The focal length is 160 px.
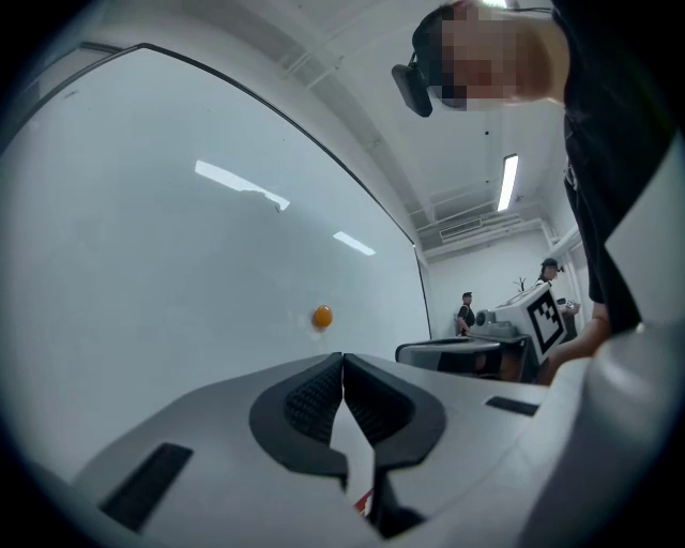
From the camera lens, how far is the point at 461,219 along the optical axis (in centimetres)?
309.4

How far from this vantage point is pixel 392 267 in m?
0.51

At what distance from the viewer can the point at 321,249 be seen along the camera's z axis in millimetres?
261

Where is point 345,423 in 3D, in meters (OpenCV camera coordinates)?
(0.004, 0.227, 0.192)

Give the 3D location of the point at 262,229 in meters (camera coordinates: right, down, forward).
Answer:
(-0.099, -0.055, 0.185)

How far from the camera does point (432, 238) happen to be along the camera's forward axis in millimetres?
3782

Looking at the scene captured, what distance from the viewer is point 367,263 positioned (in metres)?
0.38

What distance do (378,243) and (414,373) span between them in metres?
0.42

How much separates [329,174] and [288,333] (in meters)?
0.34

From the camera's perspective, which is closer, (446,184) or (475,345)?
(475,345)

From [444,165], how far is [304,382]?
3.23 metres

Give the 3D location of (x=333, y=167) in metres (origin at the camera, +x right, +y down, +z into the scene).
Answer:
(-0.023, -0.267, 0.364)

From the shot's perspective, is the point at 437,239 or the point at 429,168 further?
the point at 437,239

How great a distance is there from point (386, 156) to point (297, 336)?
276.4cm

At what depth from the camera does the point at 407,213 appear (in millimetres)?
3246

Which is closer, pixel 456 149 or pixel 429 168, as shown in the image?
pixel 456 149

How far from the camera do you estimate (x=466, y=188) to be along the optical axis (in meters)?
2.49

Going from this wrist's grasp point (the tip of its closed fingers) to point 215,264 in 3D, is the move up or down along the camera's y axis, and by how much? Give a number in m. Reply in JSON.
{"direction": "up", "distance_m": 0.062}

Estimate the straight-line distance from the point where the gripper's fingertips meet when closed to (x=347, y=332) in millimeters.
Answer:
158

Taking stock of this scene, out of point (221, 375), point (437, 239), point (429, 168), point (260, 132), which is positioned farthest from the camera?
point (437, 239)

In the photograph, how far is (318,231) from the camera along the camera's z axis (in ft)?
0.87

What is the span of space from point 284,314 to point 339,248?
16.6 cm

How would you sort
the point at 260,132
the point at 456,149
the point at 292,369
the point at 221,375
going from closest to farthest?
the point at 292,369 < the point at 221,375 < the point at 260,132 < the point at 456,149

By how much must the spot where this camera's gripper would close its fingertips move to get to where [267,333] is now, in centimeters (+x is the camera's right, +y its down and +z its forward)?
(-9.0, 1.2, 5.0)

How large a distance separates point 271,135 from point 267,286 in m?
0.27

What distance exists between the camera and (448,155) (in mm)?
1929

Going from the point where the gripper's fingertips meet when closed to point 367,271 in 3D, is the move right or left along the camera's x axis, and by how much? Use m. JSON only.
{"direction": "right", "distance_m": 0.049}
